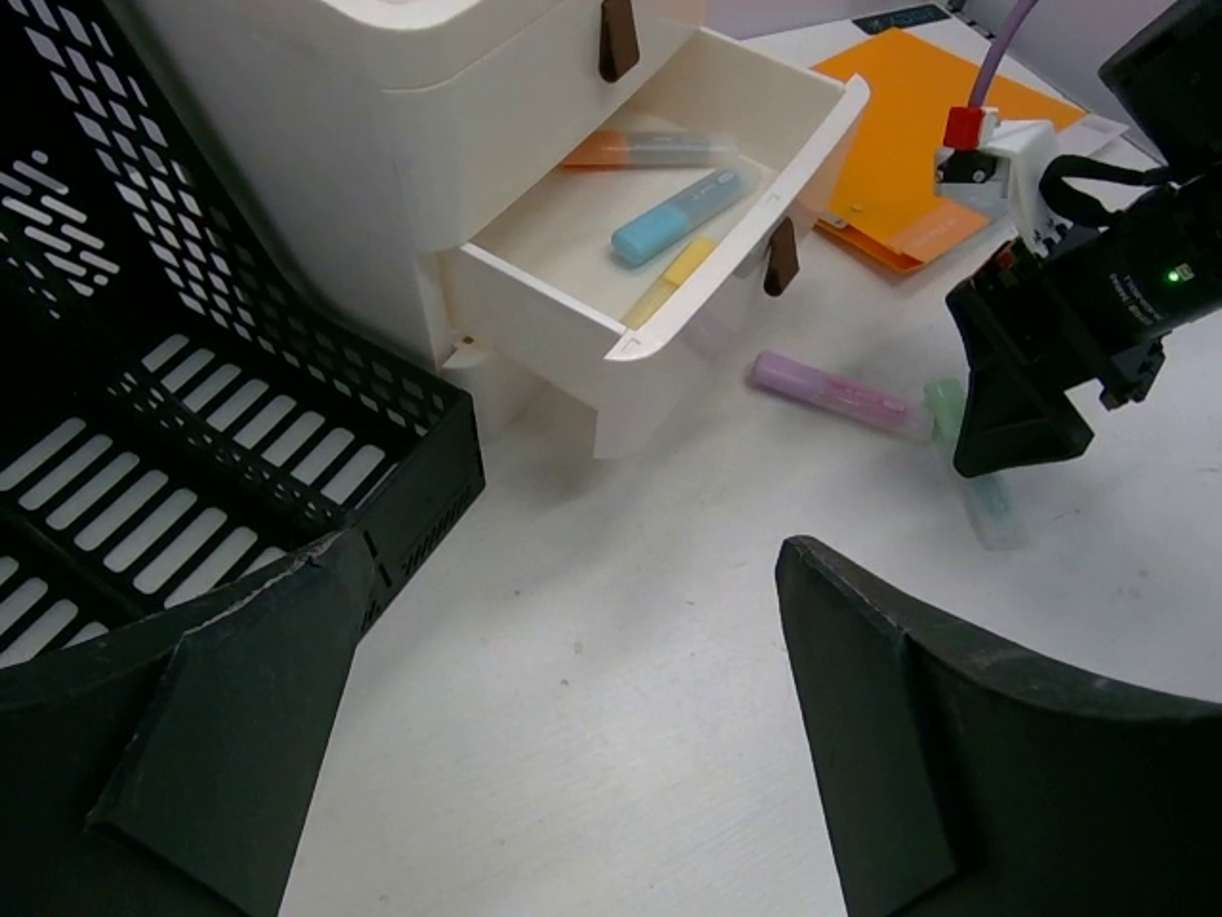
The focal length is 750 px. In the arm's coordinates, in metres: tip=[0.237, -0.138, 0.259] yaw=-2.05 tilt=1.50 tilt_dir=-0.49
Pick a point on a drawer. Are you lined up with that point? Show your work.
Drawer: pixel (541, 287)
Where the gripper would land, going straight down: (554, 802)
Error right in the image ≈ -0.014 m
Error up in the image ≈ 0.177 m
Image right, in the arm's axes = (cos(yaw), sin(yaw)) = (cos(-2.05), sin(-2.05)) = (-0.461, -0.887)
Image up, in the arm's axes = (-sin(yaw), cos(yaw)) = (0.887, -0.461)
Move = error right × image right + error up × image up = -0.014 × (-0.461, -0.887) + 0.177 × (0.887, -0.461) = (0.163, -0.069) m
Goal = tip + move = (0.237, -0.138) + (0.163, -0.069) = (0.400, -0.207) m
Length of the move = √(0.163² + (-0.069)²) = 0.177 m
Lined up (within 0.02 m)? 0.177 ≥ 0.02, so no
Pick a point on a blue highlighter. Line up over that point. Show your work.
Blue highlighter: pixel (676, 218)
Where the gripper would land, going straight down: (554, 802)
Error right in the image ≈ 0.058 m
Error up in the image ≈ 0.290 m
Image right, in the arm's axes = (cos(yaw), sin(yaw)) = (cos(-2.05), sin(-2.05)) = (-0.461, -0.887)
Image up, in the arm's axes = (-sin(yaw), cos(yaw)) = (0.887, -0.461)
Move = error right × image right + error up × image up = 0.058 × (-0.461, -0.887) + 0.290 × (0.887, -0.461) = (0.230, -0.185) m
Goal = tip + move = (0.237, -0.138) + (0.230, -0.185) = (0.467, -0.323) m
Length of the move = √(0.230² + (-0.185)²) = 0.295 m
Lined up already (within 0.02 m)? 0.295 ≥ 0.02, so no
